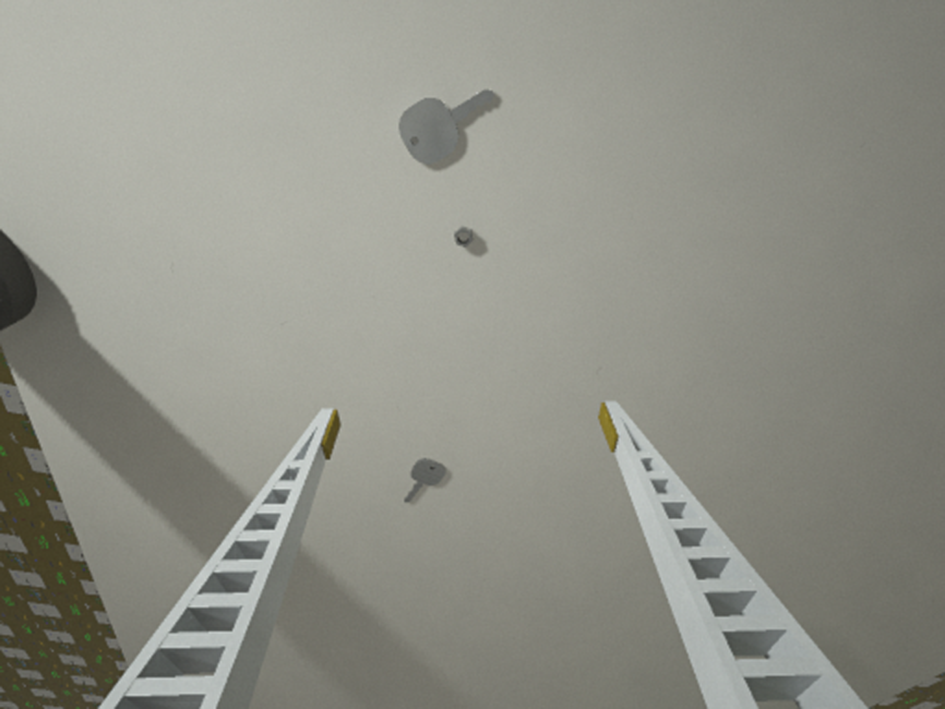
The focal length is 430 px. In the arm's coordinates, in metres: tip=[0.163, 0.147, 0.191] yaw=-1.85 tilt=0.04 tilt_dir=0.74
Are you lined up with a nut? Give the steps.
Nut: at (464, 242)
Spot straight below the gripper: (473, 259)
Offset right in the picture ≈ -0.005 m
Offset up in the picture ≈ 0.011 m
Picture right, in the arm's axes = (cos(yaw), sin(yaw)) = (cos(-1.85), sin(-1.85)) = (-0.276, -0.961)
Picture up, in the arm's axes = (-sin(yaw), cos(yaw)) = (0.961, -0.276)
Move = offset right · picture right + offset up · picture up = -0.005 · (-0.276, -0.961) + 0.011 · (0.961, -0.276) = (0.012, 0.002) m
New position = tip + move = (0.163, 0.147) + (0.012, 0.002) = (0.175, 0.149) m
Distance to move = √(0.012² + 0.002²) = 0.012 m
Lined up (within 0.02 m)? 0.012 < 0.02, so yes
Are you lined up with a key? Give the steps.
Key: at (436, 126)
Spot straight below the gripper: (473, 259)
Offset right in the picture ≈ -0.017 m
Offset up in the picture ≈ 0.069 m
Picture right, in the arm's axes = (cos(yaw), sin(yaw)) = (cos(-1.85), sin(-1.85)) = (-0.276, -0.961)
Picture up, in the arm's axes = (-sin(yaw), cos(yaw)) = (0.961, -0.276)
Move = offset right · picture right + offset up · picture up = -0.017 · (-0.276, -0.961) + 0.069 · (0.961, -0.276) = (0.071, -0.003) m
New position = tip + move = (0.163, 0.147) + (0.071, -0.003) = (0.234, 0.144) m
Distance to move = √(0.071² + (-0.003)²) = 0.071 m
Lined up (within 0.02 m)? 0.071 ≥ 0.02, so no
